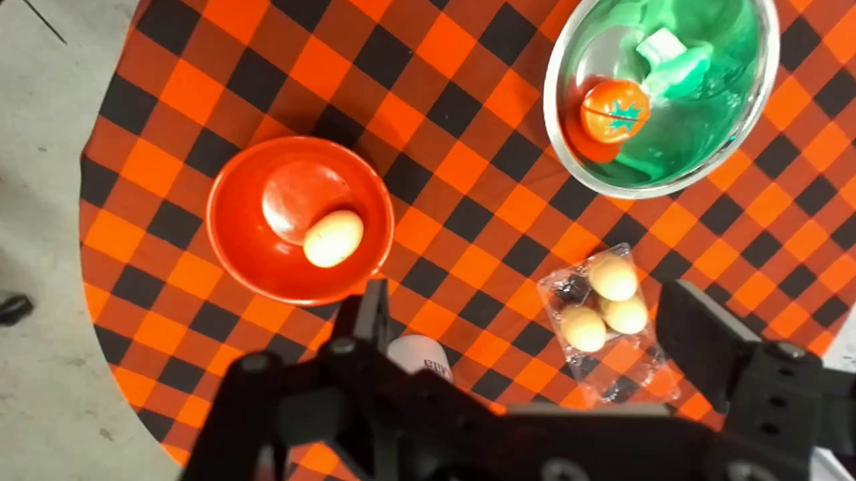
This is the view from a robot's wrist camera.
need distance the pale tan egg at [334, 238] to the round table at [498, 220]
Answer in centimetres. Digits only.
17.6

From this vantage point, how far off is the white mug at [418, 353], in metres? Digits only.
0.537

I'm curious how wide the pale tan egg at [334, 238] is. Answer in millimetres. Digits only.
44

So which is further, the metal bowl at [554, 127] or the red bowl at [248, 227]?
red bowl

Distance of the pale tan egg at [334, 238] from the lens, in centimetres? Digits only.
45.8

